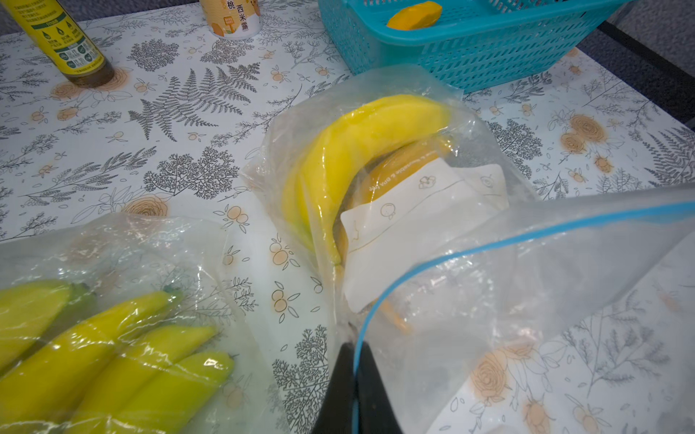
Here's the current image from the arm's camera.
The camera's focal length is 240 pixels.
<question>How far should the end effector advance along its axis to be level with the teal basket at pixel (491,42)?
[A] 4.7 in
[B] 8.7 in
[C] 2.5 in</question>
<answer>B</answer>
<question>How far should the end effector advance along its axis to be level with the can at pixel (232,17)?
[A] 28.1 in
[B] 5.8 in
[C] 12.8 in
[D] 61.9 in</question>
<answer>C</answer>
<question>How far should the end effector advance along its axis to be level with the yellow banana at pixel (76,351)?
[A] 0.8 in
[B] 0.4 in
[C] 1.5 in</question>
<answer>A</answer>
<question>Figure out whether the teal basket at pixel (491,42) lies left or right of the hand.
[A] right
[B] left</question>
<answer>A</answer>
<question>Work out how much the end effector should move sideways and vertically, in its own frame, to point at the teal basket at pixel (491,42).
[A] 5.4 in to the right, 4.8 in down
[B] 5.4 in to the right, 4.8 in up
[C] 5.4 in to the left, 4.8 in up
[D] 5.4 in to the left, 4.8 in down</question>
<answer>B</answer>
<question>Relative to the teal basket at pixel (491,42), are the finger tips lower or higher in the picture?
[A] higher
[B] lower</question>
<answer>B</answer>
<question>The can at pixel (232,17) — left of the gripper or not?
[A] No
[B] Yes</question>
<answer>B</answer>
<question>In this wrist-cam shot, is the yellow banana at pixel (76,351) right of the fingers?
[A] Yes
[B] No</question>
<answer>B</answer>
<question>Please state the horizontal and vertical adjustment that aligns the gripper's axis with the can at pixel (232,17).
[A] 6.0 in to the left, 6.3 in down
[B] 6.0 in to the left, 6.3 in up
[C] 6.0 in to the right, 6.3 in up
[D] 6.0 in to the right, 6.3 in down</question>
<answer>B</answer>
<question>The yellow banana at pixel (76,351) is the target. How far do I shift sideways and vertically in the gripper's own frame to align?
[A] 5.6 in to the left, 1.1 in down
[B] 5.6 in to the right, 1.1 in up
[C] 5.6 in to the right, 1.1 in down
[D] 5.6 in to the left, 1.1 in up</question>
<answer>A</answer>
